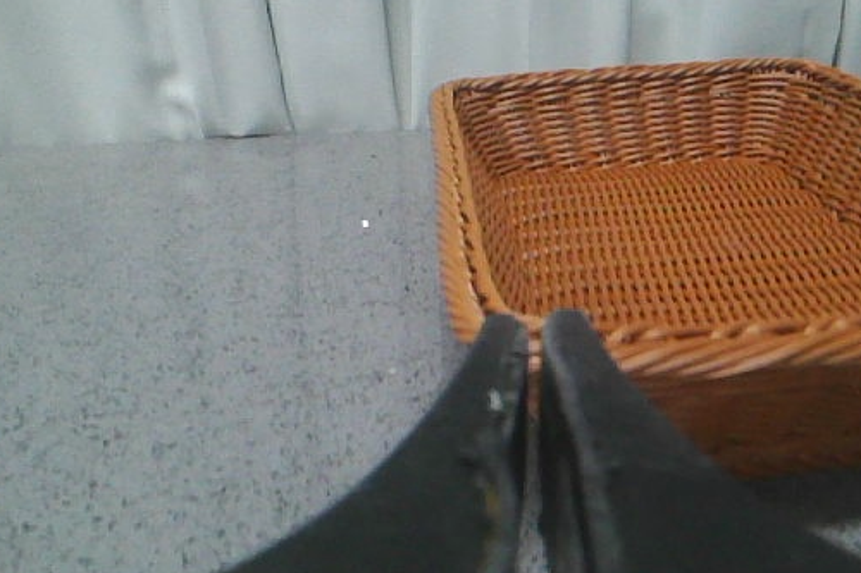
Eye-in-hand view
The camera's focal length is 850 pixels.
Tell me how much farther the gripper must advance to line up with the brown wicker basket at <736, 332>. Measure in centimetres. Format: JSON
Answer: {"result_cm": 8.9}
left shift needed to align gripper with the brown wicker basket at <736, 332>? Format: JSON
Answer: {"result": false}
